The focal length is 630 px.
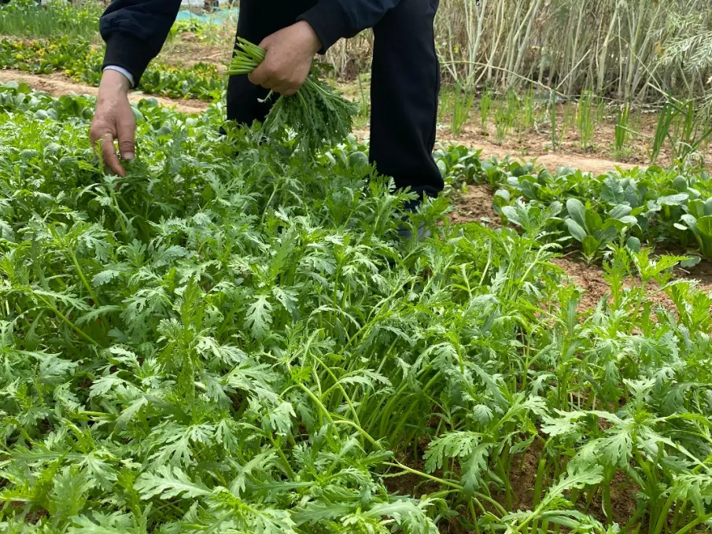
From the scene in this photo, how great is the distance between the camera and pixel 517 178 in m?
3.78

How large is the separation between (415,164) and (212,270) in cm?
134

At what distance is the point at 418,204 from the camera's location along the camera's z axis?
3.00 meters

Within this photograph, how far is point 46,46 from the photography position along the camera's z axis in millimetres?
9194

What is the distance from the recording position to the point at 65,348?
1978 mm

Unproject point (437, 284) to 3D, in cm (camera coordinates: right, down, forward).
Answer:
(26, 6, 202)

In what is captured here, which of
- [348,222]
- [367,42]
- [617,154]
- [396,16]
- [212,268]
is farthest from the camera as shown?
[367,42]

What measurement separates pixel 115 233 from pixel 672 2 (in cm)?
577

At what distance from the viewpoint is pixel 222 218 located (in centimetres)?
206

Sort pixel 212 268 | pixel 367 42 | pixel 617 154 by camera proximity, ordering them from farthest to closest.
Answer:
pixel 367 42 → pixel 617 154 → pixel 212 268

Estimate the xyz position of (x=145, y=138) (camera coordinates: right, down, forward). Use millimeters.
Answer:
(-1090, -669, 3313)

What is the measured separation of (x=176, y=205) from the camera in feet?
7.91

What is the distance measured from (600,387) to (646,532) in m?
0.39

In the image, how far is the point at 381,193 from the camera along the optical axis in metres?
2.50

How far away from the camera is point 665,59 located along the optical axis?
5403 mm

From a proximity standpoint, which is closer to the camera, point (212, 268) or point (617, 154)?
point (212, 268)

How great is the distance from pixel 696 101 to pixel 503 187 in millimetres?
3762

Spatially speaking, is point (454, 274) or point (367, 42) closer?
point (454, 274)

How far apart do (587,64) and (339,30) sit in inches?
236

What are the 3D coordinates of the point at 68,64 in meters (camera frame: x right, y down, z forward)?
(-3.64, -2.56, 8.12)

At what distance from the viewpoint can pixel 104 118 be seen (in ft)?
8.14

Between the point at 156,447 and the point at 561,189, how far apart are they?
2.80m

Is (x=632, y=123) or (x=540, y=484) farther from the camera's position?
(x=632, y=123)
